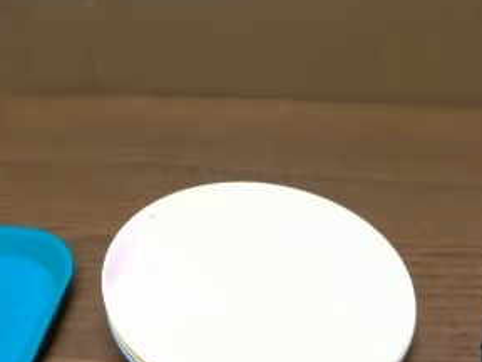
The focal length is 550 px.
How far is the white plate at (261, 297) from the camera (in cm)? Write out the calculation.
True size ≈ 17.9 cm
Edge pixels: (102, 289), (413, 300)
Apparent size = √((413 - 102)² + (300 - 289)²) = 311 px
Depth = focal length · true size / apparent size = 550 · 17.9 / 311 = 31.7 cm
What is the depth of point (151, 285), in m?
0.325
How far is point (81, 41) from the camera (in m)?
0.609
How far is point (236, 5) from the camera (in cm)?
57.3
